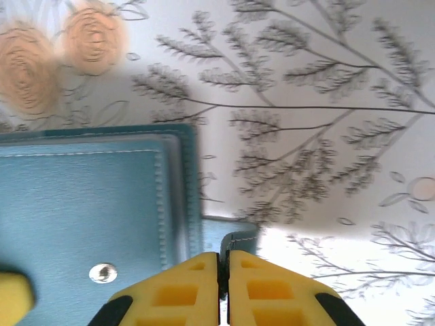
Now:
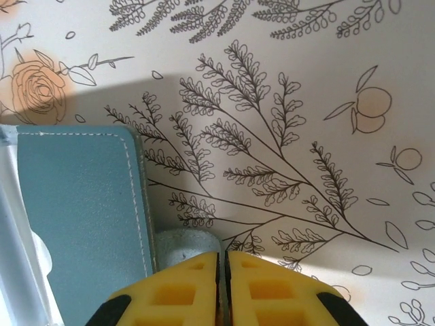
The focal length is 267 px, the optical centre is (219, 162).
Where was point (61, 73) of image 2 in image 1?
[113, 14]
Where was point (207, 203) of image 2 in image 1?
[270, 114]
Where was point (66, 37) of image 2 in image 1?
out of view
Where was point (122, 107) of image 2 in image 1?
[175, 34]
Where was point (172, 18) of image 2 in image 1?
out of view
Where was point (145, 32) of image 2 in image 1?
out of view
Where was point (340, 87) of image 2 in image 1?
out of view
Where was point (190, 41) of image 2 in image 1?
out of view
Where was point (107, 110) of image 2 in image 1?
[159, 40]
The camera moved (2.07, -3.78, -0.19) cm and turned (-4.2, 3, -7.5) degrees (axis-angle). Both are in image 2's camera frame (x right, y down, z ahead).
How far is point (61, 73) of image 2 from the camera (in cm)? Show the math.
Same point in image 1: (113, 14)
Lens distortion: small
With the camera's turn undone = (113, 14) rotated by (4.2, -3, 7.5) degrees = (114, -31)
Disparity in y = -31 - 73 = -104 px
Pixels from centre = -31 - 162 = -193 px
Depth = (focal length * move down - pixels from centre * move ahead) / disparity = (267 * (-3.78) - (-193) * (-0.19)) / (-104) = (-1009.26 - 36.67) / (-104) = -1045.93 / (-104) = 10.1 cm
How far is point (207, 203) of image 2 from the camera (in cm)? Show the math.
Same point in image 1: (270, 114)
Lens distortion: small
With the camera's turn undone = (270, 114) rotated by (4.2, -3, 7.5) degrees = (263, 100)
Disparity in y = 100 - 203 = -103 px
Pixels from centre = 100 - 162 = -62 px
Depth = (focal length * move down - pixels from centre * move ahead) / disparity = (267 * (-3.78) - (-62) * (-0.19)) / (-103) = (-1009.26 - 11.78) / (-103) = -1021.04 / (-103) = 9.9 cm
